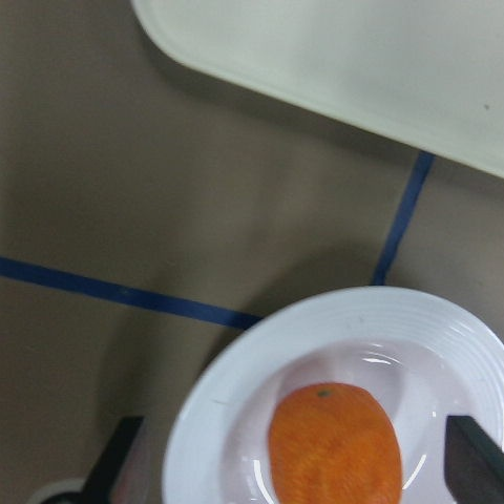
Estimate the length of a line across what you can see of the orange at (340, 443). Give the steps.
Actual span ≈ 6.8 cm
Endpoints: (269, 443), (397, 443)
Span in pixels = 397 - 269 = 128 px
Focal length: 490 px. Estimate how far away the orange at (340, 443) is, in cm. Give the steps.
Depth = focal length × actual span / span in pixels = 490 × 6.8 / 128 = 26.0 cm
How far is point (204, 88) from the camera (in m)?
0.239
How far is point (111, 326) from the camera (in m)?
0.264
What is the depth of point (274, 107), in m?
0.247
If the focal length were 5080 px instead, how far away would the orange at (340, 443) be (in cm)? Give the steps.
Depth = focal length × actual span / span in pixels = 5080 × 6.8 / 128 = 269.9 cm
